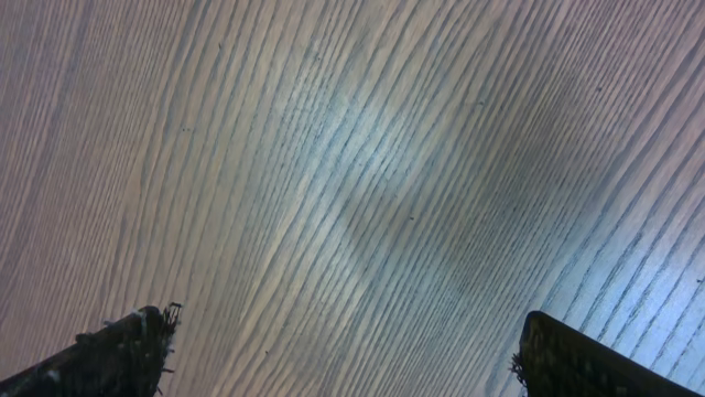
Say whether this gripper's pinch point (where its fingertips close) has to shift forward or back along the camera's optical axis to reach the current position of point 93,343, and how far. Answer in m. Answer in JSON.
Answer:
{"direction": "back", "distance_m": 0.024}

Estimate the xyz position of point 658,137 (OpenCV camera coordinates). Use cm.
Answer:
(16.7, -3.2, 19.1)

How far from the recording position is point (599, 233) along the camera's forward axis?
20.2cm

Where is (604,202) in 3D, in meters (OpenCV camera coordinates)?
(0.144, 0.003, 0.200)

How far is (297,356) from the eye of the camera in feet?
0.830

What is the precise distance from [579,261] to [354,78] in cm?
17.3

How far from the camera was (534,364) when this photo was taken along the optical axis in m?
0.087

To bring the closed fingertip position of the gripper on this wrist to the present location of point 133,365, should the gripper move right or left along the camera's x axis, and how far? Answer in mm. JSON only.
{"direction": "left", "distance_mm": 46}

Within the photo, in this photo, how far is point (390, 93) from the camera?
220 mm

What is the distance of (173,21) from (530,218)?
0.268 m

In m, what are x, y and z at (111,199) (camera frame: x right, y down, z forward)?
(-0.183, 0.001, 0.274)

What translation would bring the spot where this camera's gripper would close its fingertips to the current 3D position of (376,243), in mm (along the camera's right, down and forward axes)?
(18, -5, 137)

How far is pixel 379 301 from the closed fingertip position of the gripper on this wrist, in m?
0.146

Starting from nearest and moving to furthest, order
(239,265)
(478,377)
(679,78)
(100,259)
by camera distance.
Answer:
(679,78)
(478,377)
(239,265)
(100,259)

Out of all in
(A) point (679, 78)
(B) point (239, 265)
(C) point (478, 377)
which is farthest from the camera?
(B) point (239, 265)

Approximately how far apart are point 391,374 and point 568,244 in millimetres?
139

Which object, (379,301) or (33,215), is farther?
(33,215)

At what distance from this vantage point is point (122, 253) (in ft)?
0.909

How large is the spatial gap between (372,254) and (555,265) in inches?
4.29

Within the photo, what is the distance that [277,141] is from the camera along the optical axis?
239 millimetres

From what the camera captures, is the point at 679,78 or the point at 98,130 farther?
the point at 98,130

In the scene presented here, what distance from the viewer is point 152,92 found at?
0.840 ft

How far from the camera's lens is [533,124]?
0.670ft

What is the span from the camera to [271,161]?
0.793 feet

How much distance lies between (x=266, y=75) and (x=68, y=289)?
0.243 metres

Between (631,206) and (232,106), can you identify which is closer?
(631,206)

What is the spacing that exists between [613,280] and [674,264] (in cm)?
3.1
